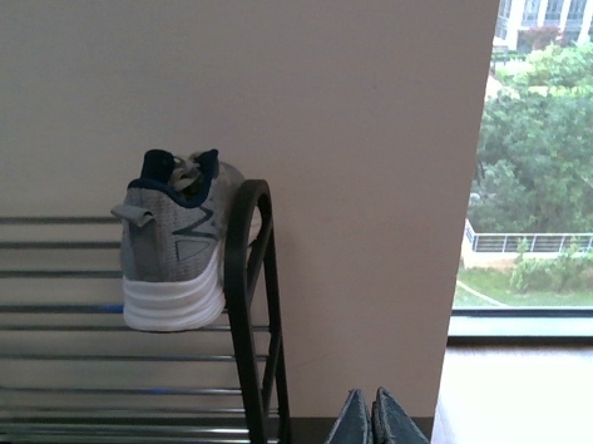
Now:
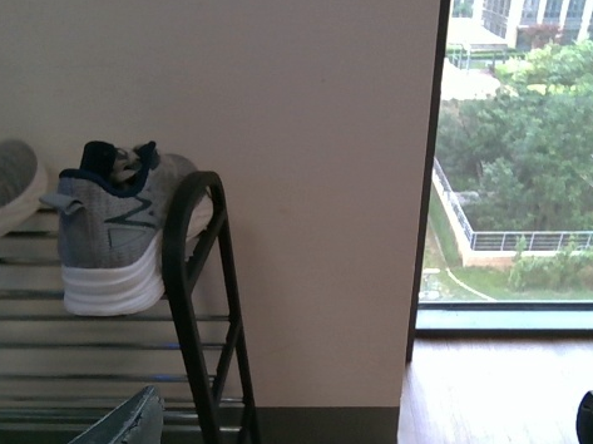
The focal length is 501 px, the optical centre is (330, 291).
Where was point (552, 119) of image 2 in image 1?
[553, 121]
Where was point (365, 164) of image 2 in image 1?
[366, 174]
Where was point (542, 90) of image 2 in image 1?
[543, 92]
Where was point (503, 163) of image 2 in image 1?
[505, 165]
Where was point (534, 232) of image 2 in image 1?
[536, 234]
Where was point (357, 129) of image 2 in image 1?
[358, 138]
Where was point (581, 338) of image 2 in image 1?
[584, 345]
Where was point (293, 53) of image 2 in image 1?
[292, 61]
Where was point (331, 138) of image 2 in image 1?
[331, 147]
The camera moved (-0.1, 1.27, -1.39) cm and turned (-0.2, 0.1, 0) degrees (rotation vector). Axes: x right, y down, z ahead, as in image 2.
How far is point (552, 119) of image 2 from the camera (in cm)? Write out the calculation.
Same point in image 1: (553, 121)
Lens distortion: small
With the camera's turn undone = (553, 121) rotated by (0.2, -0.1, 0) degrees = (552, 119)
Disparity in x = 552 - 552 = 0 px, too small to triangulate
Depth: about 97.5 cm
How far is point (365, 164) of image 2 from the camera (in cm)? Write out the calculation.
Same point in image 1: (366, 174)
Lens distortion: small
With the camera's turn undone = (366, 174) rotated by (0.2, -0.1, 0) degrees = (365, 172)
Disparity in y = 172 - 164 = 8 px, too small to triangulate
Depth: about 58.0 cm
